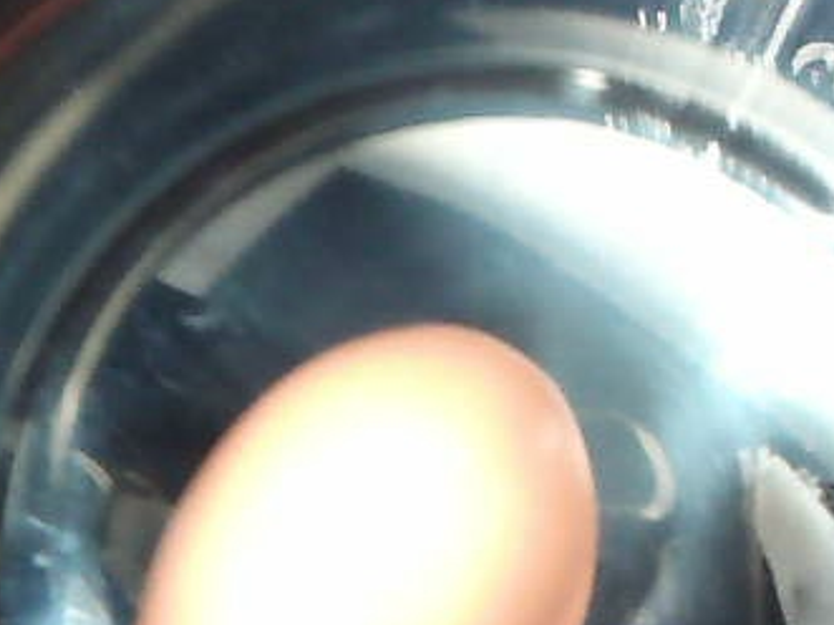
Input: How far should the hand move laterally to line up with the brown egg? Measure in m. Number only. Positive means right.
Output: -0.001
